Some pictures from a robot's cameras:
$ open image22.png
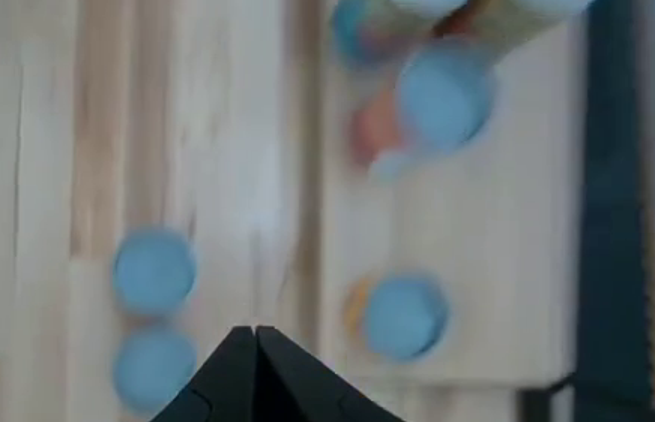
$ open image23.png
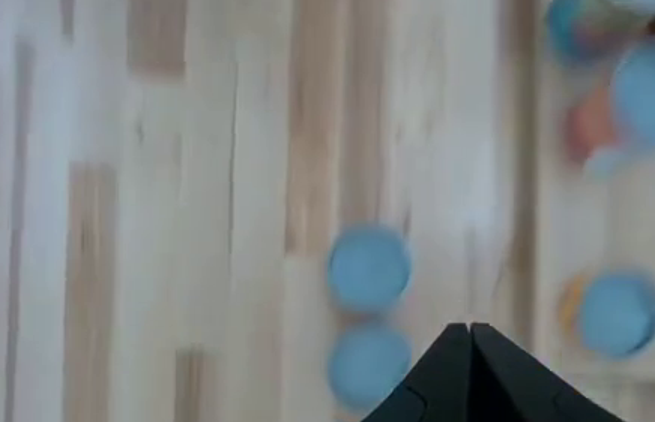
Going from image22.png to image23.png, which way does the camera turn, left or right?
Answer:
Left.
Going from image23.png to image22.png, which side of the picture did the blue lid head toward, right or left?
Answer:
Left.
